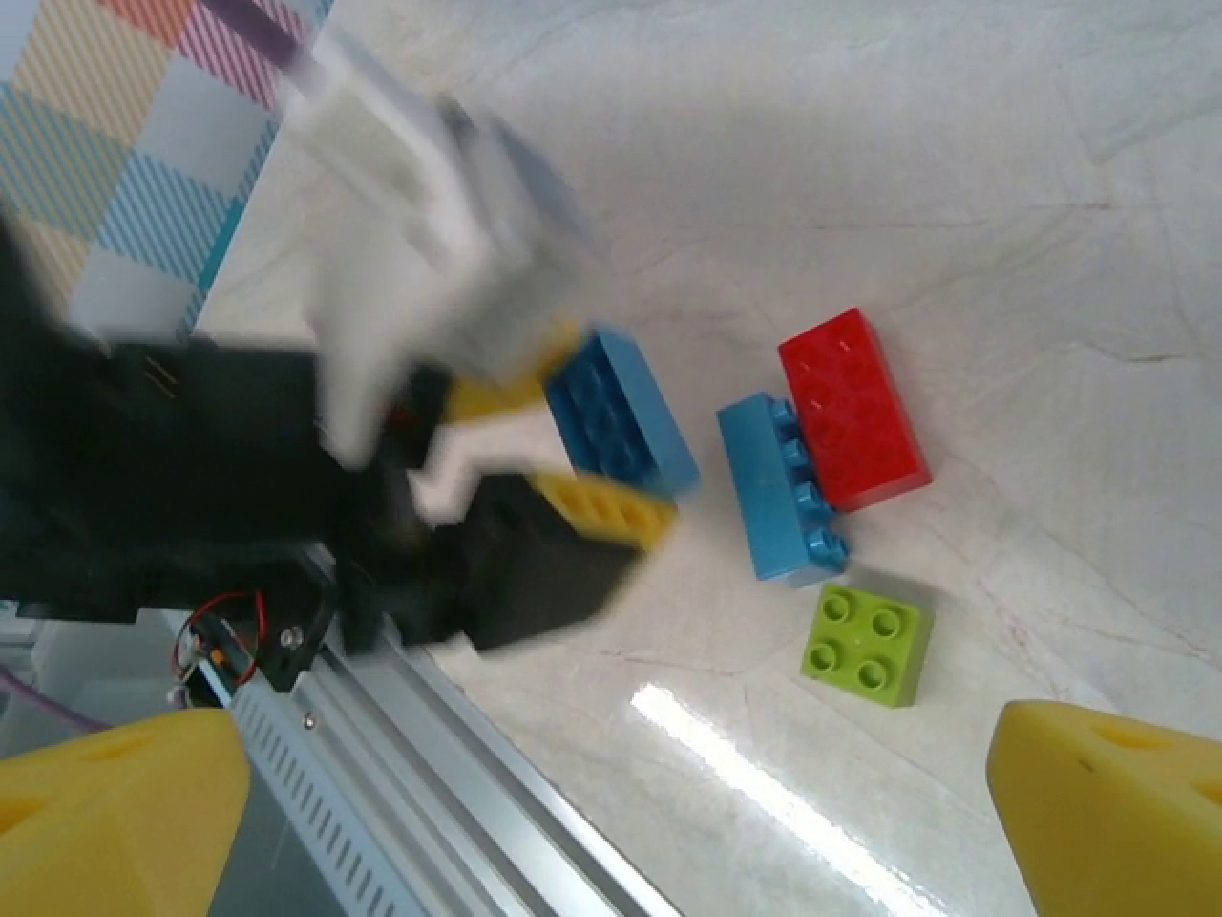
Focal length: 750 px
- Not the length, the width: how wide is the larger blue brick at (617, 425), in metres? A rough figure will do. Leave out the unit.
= 0.04
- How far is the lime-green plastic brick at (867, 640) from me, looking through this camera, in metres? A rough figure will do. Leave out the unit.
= 0.23
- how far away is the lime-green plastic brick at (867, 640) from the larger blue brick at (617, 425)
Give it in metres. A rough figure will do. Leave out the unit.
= 0.10
